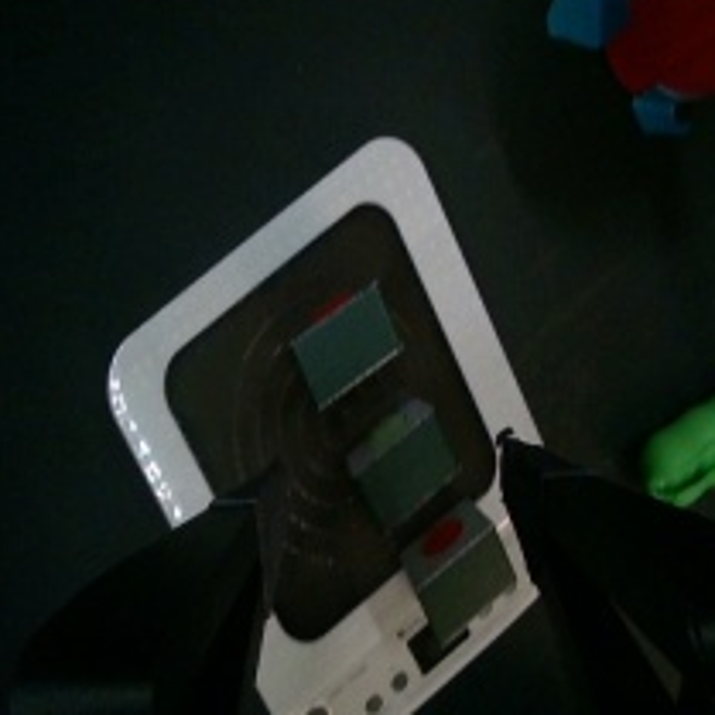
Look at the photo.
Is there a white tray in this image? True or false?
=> true
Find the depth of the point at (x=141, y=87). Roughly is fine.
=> 224 millimetres
